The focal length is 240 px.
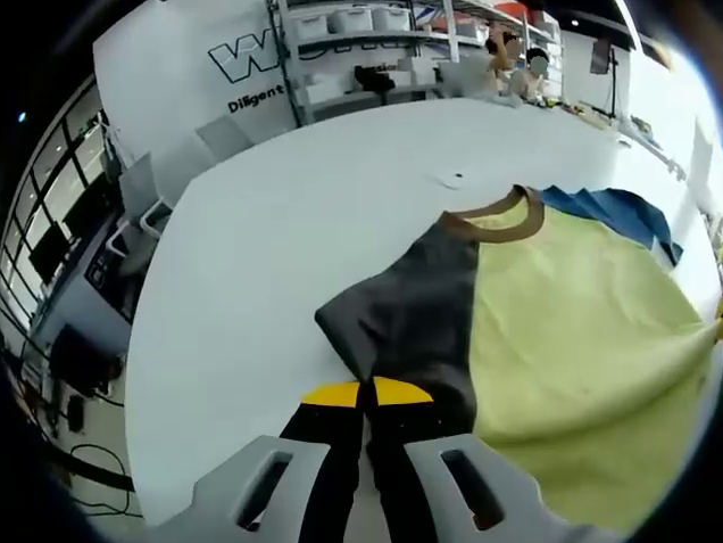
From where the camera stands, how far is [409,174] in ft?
1.004

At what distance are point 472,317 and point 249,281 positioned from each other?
0.197 metres

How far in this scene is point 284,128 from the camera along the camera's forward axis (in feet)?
6.324

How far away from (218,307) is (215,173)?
0.538 metres

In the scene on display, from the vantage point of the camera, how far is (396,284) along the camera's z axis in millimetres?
164

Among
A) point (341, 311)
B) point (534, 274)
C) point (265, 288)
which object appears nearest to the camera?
point (341, 311)

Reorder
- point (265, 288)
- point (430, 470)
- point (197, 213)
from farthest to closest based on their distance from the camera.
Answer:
point (197, 213) → point (265, 288) → point (430, 470)

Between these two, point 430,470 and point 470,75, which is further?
point 470,75

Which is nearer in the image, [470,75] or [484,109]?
[484,109]

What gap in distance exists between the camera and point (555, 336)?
0.404ft

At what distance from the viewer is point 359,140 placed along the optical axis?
44.7 centimetres

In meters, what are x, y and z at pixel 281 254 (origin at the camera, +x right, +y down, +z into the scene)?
(-0.082, -0.017, 0.236)

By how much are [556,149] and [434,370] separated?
21.55 inches

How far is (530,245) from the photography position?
0.602ft

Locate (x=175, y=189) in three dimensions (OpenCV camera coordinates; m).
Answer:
(-1.690, -0.740, 1.614)

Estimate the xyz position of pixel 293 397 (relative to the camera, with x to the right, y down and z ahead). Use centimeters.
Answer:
(-4.5, 8.2, 13.8)

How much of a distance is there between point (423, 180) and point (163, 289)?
0.377 metres

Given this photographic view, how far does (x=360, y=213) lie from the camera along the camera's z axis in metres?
0.260

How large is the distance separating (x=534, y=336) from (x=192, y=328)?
29.0 cm

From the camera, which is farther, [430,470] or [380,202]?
[380,202]

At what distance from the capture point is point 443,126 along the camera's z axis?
46.0cm

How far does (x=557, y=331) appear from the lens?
125 mm

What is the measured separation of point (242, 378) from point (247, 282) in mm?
98
